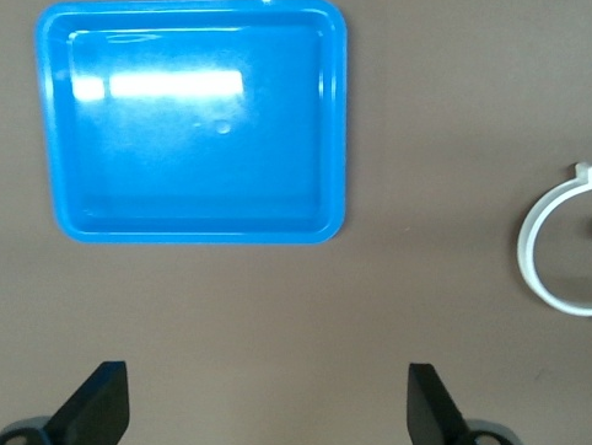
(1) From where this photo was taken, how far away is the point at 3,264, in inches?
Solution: 23.4 inches.
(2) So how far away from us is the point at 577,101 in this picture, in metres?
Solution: 0.524 metres.
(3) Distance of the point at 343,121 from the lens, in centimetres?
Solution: 51.6 centimetres.
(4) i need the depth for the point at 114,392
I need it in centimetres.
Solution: 14.3 centimetres.
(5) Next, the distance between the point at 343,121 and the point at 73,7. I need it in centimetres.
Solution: 31.0 centimetres.
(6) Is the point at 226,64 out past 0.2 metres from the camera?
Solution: Yes.
